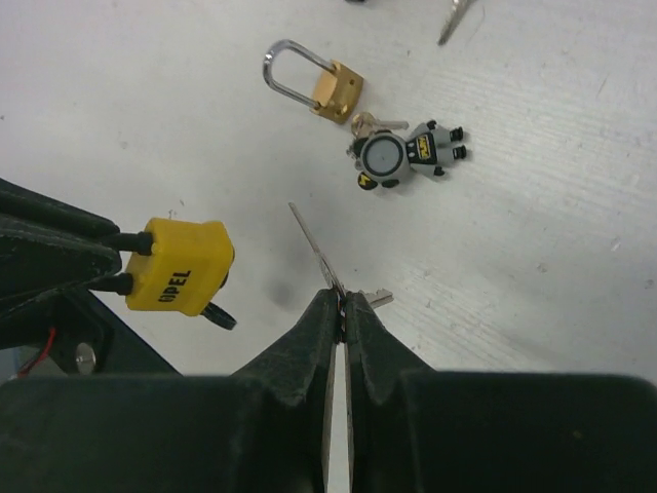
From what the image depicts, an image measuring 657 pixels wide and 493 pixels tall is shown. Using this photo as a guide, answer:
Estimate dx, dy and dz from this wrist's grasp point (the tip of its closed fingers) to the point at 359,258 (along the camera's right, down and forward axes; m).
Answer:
(0.015, -0.011, 0.115)

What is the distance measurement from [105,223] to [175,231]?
27mm

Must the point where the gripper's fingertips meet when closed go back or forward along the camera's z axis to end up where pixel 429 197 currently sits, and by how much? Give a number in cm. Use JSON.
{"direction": "forward", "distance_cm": 9.1}

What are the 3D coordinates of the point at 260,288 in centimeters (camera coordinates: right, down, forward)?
(-4.6, 2.8, 30.6)

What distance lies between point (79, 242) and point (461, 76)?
0.637 ft

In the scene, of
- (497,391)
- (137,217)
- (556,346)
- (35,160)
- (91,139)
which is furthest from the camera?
(35,160)

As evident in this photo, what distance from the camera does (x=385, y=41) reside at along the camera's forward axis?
0.826ft

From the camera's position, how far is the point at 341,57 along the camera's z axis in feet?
0.878

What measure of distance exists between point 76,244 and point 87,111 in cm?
29.6

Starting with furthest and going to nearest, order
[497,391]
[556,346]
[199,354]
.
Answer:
[199,354]
[556,346]
[497,391]

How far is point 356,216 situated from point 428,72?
0.089 metres

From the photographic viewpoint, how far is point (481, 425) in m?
0.031

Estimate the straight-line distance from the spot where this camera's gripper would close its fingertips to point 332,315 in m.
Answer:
0.032

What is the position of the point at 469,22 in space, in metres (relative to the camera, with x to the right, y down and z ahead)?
(0.073, -0.116, 0.226)

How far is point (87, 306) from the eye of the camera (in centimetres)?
41.2

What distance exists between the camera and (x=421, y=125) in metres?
0.231

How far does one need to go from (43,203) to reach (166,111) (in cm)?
20.5

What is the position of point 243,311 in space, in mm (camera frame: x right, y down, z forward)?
(-59, 46, 315)

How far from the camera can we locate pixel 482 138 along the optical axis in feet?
0.735

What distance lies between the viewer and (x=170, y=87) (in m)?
0.350

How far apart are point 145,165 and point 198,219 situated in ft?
0.252

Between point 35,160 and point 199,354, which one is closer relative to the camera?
point 199,354

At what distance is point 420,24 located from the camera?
240 mm

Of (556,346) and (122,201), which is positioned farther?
(122,201)

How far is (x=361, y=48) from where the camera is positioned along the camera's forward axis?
0.260 meters

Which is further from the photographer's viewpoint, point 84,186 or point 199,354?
point 84,186

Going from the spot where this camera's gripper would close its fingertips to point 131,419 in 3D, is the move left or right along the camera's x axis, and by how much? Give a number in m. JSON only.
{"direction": "left", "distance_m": 0.018}
